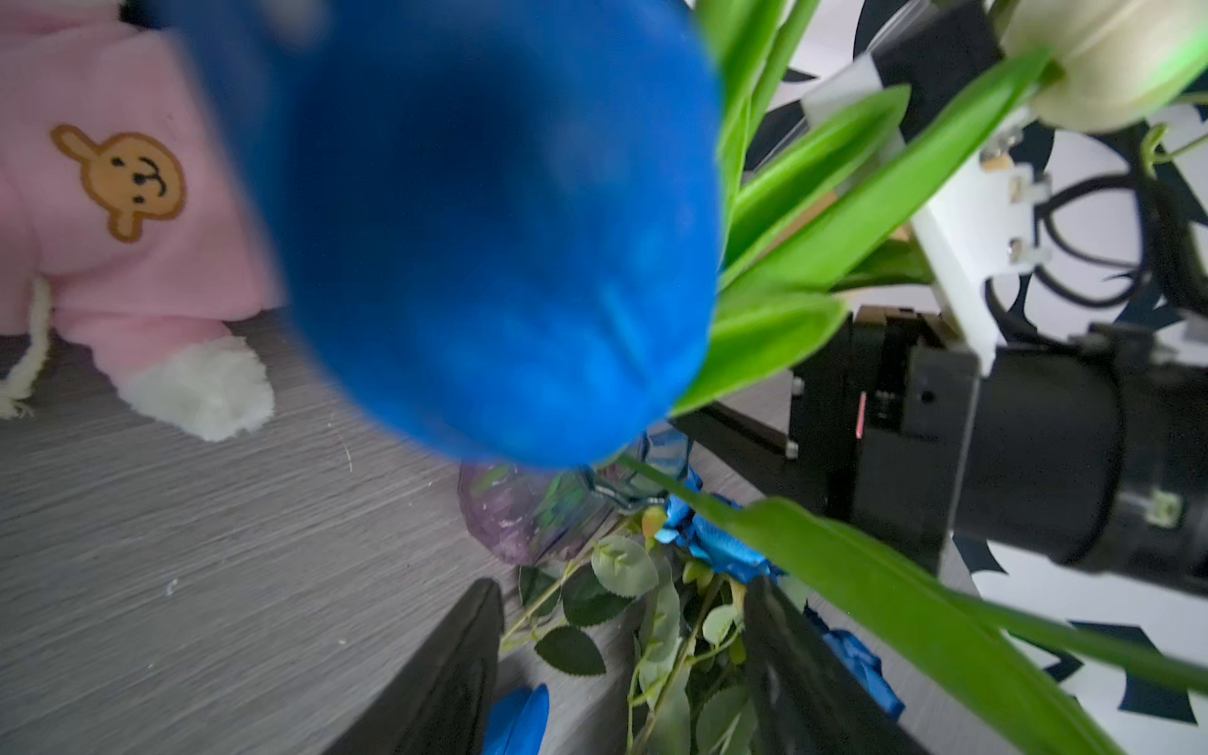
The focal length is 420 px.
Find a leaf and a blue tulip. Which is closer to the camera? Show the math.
Leaf: at (568, 648), depth ≈ 24.8 cm
Blue tulip: at (518, 719), depth ≈ 21.8 cm
Compare the depths: 21.8 < 24.8
Answer: blue tulip
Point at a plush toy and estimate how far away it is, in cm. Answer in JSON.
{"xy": [132, 255], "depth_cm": 17.4}
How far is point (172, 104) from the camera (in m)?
0.174
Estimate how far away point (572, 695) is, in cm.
25.5
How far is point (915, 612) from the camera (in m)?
0.094
